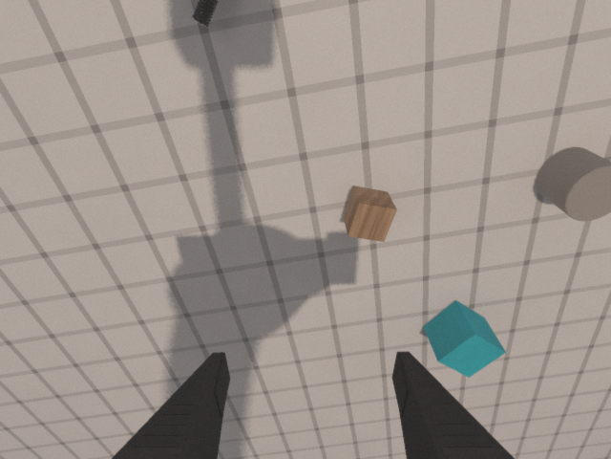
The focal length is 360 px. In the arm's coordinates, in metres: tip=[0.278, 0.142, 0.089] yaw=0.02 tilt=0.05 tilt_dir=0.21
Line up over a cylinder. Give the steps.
Cylinder: pixel (577, 183)
Spot straight below the gripper: (302, 224)
Offset right in the image ≈ 0.142 m
Offset up in the image ≈ 0.036 m
Image right, in the arm's axes = (cos(yaw), sin(yaw)) = (cos(0.02), sin(0.02)) = (1.000, 0.020)
Image up, in the arm's axes = (-sin(yaw), cos(yaw)) = (-0.020, 1.000)
Move = offset right × image right + offset up × image up = 0.142 × (1.000, 0.020) + 0.036 × (-0.020, 1.000) = (0.141, 0.039) m
Goal = tip + move = (0.278, 0.142) + (0.141, 0.039) = (0.419, 0.181) m
Distance to move = √(0.141² + 0.039²) = 0.146 m
Already lined up (within 0.02 m)? 0.146 ≥ 0.02, so no
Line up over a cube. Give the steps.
Cube: pixel (368, 213)
Spot straight below the gripper: (302, 224)
Offset right in the image ≈ 0.036 m
Offset up in the image ≈ 0.019 m
Image right, in the arm's axes = (cos(yaw), sin(yaw)) = (cos(0.02), sin(0.02)) = (1.000, 0.020)
Image up, in the arm's axes = (-sin(yaw), cos(yaw)) = (-0.020, 1.000)
Move = offset right × image right + offset up × image up = 0.036 × (1.000, 0.020) + 0.019 × (-0.020, 1.000) = (0.036, 0.020) m
Goal = tip + move = (0.278, 0.142) + (0.036, 0.020) = (0.314, 0.162) m
Distance to move = √(0.036² + 0.020²) = 0.041 m
Already lined up (within 0.02 m)? 0.041 ≥ 0.02, so no
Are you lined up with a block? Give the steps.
Block: pixel (463, 339)
Spot straight below the gripper: (302, 224)
Offset right in the image ≈ 0.105 m
Offset up in the image ≈ -0.076 m
Image right, in the arm's axes = (cos(yaw), sin(yaw)) = (cos(0.02), sin(0.02)) = (1.000, 0.020)
Image up, in the arm's axes = (-sin(yaw), cos(yaw)) = (-0.020, 1.000)
Move = offset right × image right + offset up × image up = 0.105 × (1.000, 0.020) + (-0.076) × (-0.020, 1.000) = (0.107, -0.074) m
Goal = tip + move = (0.278, 0.142) + (0.107, -0.074) = (0.385, 0.068) m
Distance to move = √(0.107² + (-0.074)²) = 0.130 m
Lined up (within 0.02 m)? 0.130 ≥ 0.02, so no
